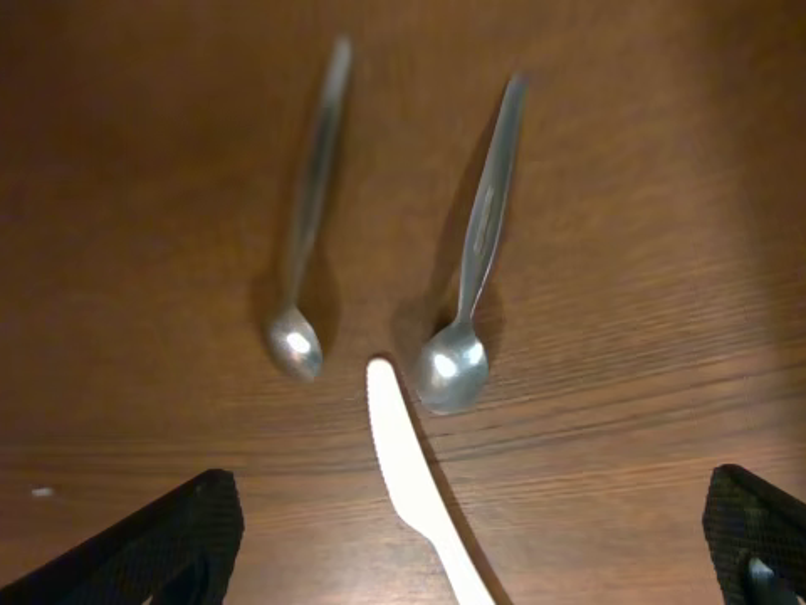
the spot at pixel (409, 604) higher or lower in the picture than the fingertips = Lower.
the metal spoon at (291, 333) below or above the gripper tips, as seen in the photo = Above.
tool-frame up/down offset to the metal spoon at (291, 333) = 0.042 m down.
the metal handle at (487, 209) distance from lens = 0.206 m.
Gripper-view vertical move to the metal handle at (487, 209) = Up.
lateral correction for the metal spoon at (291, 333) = 0.079 m left.
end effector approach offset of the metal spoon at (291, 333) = 0.133 m.
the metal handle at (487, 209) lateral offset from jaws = 0.005 m right.
